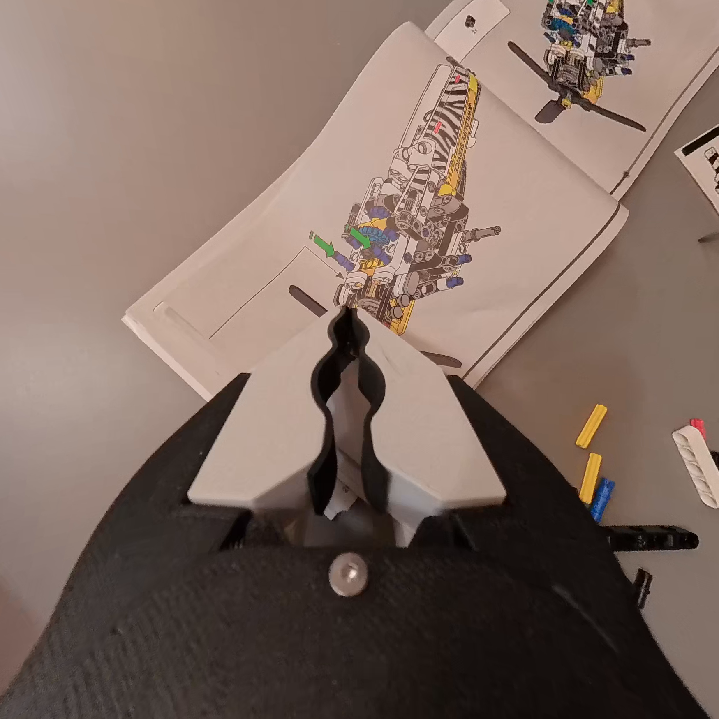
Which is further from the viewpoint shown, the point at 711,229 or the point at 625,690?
the point at 711,229

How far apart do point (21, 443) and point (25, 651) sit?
0.079m

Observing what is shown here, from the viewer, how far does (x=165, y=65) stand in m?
0.151

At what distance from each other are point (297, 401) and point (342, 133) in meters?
0.134

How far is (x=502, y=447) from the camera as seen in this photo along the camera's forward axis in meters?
0.076

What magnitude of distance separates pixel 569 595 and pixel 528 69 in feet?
0.740

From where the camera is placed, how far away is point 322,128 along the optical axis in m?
0.158

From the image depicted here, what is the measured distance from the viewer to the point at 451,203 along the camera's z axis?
14.2 centimetres

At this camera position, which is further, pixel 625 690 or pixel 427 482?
pixel 427 482

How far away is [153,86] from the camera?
0.491 feet

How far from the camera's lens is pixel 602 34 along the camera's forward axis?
180 mm

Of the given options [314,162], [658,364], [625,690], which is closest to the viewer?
[625,690]

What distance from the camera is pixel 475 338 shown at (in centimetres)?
15.0

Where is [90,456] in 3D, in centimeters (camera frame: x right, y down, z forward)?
(-11.1, 3.9, 13.7)

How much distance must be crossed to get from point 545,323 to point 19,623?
257 millimetres

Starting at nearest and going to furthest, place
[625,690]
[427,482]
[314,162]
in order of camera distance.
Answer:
[625,690] → [427,482] → [314,162]

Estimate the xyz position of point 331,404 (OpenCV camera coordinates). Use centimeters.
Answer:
(-1.2, 1.9, 14.6)

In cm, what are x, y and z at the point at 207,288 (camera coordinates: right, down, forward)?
(-6.4, -3.1, 13.8)

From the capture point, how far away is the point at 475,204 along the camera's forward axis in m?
0.142

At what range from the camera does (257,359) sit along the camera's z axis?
139 mm

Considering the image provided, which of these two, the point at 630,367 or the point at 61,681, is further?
the point at 630,367

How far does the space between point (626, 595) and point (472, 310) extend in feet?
0.361

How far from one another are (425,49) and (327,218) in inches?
3.77
